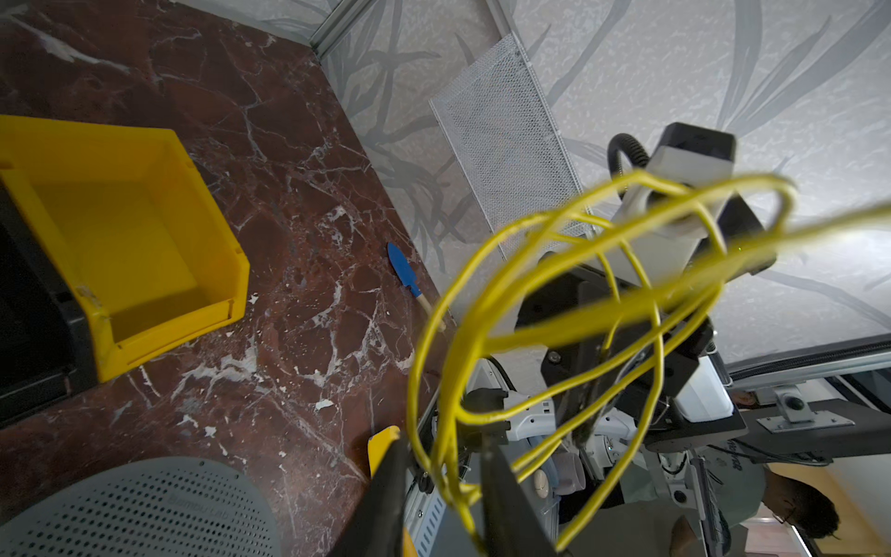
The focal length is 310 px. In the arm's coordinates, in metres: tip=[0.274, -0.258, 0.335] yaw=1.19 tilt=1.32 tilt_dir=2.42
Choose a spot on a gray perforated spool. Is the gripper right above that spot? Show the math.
Gray perforated spool: at (174, 505)
Spot straight below the gripper: (136, 515)
Gap right in the picture ≈ 0.019 m
Gap up in the picture ≈ 0.007 m
Picture right, in the arm's axes = (cos(yaw), sin(yaw)) = (cos(1.19), sin(1.19)) = (0.372, 0.928)
Picture up, in the arm's axes = (-sin(yaw), cos(yaw)) = (-0.928, 0.372)
Move = gap right × picture right + gap up × picture up = 0.019 × (0.372, 0.928) + 0.007 × (-0.928, 0.372) = (0.001, 0.020) m
New position = tip + move = (0.274, -0.258) + (0.001, 0.020) = (0.275, -0.238) m
Length of the move = √(0.001² + 0.020²) = 0.02002 m
Lined up (within 0.02 m)? 0.02002 ≥ 0.02, so no
